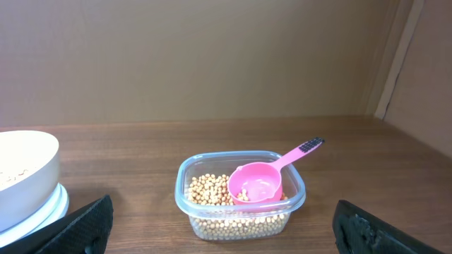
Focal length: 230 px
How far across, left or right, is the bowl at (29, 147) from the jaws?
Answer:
Left: 0.290 metres
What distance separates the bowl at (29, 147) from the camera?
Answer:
0.337 metres
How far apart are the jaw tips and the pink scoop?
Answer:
0.248 metres
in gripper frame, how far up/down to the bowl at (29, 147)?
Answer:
Down: 0.096 metres
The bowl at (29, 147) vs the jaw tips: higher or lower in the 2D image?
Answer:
Higher
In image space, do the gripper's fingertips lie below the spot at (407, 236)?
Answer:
No
